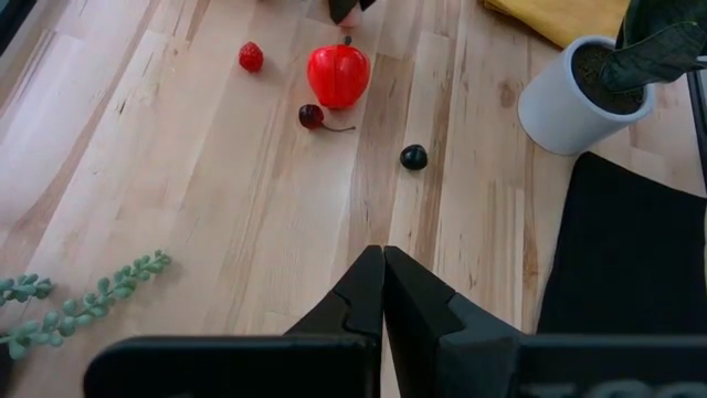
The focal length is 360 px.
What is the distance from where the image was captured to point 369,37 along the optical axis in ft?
1.268

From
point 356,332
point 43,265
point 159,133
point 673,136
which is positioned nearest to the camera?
point 356,332

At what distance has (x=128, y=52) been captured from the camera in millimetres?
329

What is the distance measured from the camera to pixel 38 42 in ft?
1.035

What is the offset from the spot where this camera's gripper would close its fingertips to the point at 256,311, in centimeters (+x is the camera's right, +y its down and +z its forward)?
(-8.8, 6.7, 17.2)

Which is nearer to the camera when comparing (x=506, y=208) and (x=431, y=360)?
(x=431, y=360)

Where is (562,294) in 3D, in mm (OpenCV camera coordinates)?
(191, 85, 327)

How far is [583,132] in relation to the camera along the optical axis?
342 mm

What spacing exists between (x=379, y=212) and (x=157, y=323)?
0.198 metres

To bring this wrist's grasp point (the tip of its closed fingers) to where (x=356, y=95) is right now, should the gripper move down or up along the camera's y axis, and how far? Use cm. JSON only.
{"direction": "up", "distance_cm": 11.6}

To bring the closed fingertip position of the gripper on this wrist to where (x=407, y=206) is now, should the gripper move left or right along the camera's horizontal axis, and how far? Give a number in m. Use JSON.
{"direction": "right", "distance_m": 0.038}

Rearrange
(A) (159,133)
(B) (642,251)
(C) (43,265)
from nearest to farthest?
(C) (43,265) → (A) (159,133) → (B) (642,251)

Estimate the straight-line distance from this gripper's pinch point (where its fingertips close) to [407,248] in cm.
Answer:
21.6

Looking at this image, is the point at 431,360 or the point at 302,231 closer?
the point at 431,360

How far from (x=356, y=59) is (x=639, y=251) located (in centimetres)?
33.2

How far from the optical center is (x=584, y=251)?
0.345 m

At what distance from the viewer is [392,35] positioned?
393 mm

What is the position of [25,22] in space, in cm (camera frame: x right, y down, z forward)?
(-29.6, -16.1, 31.9)

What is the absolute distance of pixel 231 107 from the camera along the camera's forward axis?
331 millimetres

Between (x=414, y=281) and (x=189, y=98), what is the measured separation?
0.317 meters

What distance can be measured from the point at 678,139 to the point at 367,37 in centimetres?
38.9

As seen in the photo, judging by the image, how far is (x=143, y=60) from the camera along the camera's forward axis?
32.9 centimetres

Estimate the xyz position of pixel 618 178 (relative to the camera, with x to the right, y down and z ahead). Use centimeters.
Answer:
(27.4, -2.4, 36.9)

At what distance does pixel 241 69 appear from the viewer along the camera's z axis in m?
0.345

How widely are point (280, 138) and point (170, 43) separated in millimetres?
142

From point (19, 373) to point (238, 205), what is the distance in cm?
18.2

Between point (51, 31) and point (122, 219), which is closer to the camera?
point (122, 219)
